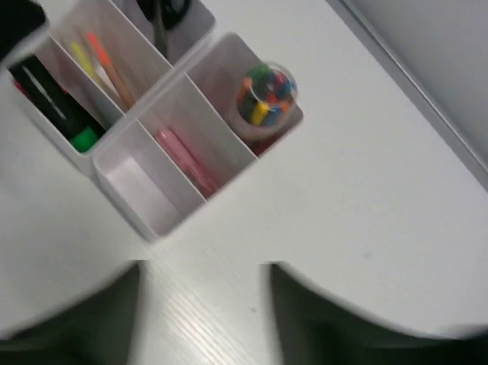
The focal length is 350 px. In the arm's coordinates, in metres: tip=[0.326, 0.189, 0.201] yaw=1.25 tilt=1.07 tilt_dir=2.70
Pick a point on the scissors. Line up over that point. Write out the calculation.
Scissors: pixel (166, 13)
Where the gripper would land: (158, 279)
Error right in the picture: about -0.009 m, after correcting for the viewing angle (in raw pixels, the point is right of the landing spot)
Error up in the picture: about 0.218 m
Picture right, in the arm's axes = (cos(yaw), sin(yaw)) = (cos(1.25), sin(1.25)) = (0.315, 0.949)
Picture up, in the arm's axes = (-sin(yaw), cos(yaw)) = (-0.949, 0.315)
Move = error right * picture right + error up * picture up = -0.009 * (0.315, 0.949) + 0.218 * (-0.949, 0.315) = (-0.210, 0.060) m
New position = tip + move = (0.326, 0.189) + (-0.210, 0.060) = (0.116, 0.249) m
Distance to move = sqrt((-0.210)^2 + 0.060^2) = 0.218 m
Lined up before the move (within 0.02 m)? 0.218 >= 0.02, so no
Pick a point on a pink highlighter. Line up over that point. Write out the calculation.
Pink highlighter: pixel (166, 137)
Where the gripper would land: (158, 279)
Error right in the picture: about 0.002 m
Error up in the picture: about 0.146 m
Picture right, in the arm's axes = (cos(yaw), sin(yaw)) = (cos(1.25), sin(1.25)) = (0.315, 0.949)
Picture up, in the arm's axes = (-sin(yaw), cos(yaw)) = (-0.949, 0.315)
Move = error right * picture right + error up * picture up = 0.002 * (0.315, 0.949) + 0.146 * (-0.949, 0.315) = (-0.138, 0.048) m
New position = tip + move = (0.326, 0.189) + (-0.138, 0.048) = (0.188, 0.237) m
Distance to move = sqrt((-0.138)^2 + 0.048^2) = 0.146 m
Lined up before the move (within 0.02 m)? 0.146 >= 0.02, so no
